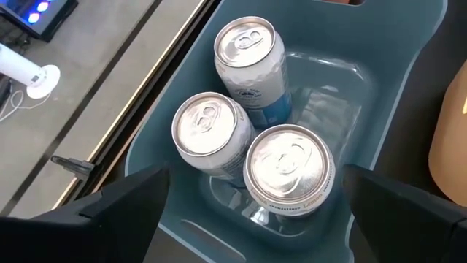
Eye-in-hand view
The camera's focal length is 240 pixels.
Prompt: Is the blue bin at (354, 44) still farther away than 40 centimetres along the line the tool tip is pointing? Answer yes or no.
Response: no

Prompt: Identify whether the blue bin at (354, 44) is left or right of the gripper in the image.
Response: That's right.

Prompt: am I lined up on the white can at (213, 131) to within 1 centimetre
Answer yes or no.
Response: no

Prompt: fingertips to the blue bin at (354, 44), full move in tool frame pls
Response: It's 12.6 centimetres right, 6.0 centimetres up and 19.3 centimetres forward in the gripper's frame.

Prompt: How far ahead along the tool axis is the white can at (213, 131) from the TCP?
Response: 7.5 centimetres from the fingertips.

